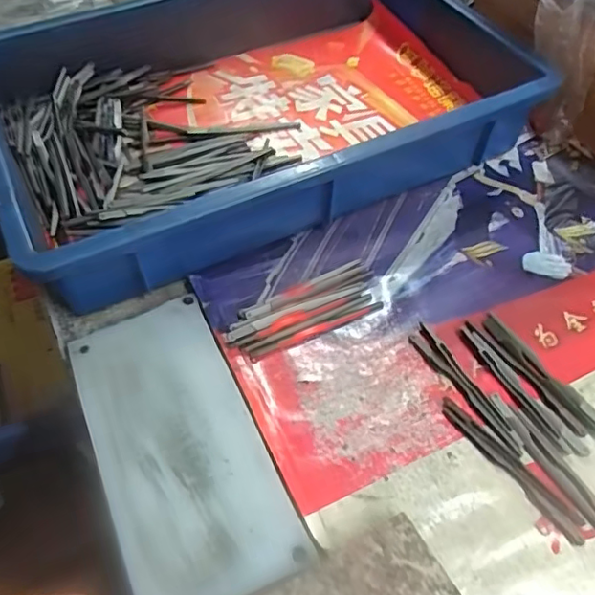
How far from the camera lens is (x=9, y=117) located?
1.663ft

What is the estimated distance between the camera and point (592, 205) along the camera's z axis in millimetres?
474

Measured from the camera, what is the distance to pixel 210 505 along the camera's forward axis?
0.32 metres

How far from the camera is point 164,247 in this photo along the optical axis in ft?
1.33

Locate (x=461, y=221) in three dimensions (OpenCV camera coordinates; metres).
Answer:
(0.134, -0.062, 0.466)

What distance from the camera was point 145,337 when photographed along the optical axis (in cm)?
39.5

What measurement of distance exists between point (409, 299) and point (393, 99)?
9.80 inches

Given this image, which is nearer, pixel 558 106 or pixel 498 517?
pixel 498 517

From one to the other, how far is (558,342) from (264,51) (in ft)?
1.37

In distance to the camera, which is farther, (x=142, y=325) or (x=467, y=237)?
(x=467, y=237)

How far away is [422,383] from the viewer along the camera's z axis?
1.233 feet

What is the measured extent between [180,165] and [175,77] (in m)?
0.14

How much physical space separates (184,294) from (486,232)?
0.24 metres

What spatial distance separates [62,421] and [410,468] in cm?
29.9

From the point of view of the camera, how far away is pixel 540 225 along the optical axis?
463 mm

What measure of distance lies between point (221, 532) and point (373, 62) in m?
0.49

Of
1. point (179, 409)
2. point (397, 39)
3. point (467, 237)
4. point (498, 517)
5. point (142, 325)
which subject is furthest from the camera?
point (397, 39)

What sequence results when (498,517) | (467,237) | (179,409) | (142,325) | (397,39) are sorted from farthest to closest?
(397,39), (467,237), (142,325), (179,409), (498,517)

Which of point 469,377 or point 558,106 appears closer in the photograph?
point 469,377

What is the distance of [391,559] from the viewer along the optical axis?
0.953 feet

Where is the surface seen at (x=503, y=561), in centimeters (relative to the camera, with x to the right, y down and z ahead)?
(11.3, 14.5, 31.0)

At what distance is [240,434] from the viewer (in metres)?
0.35

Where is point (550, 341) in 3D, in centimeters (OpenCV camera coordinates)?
(17.7, 3.1, 39.6)
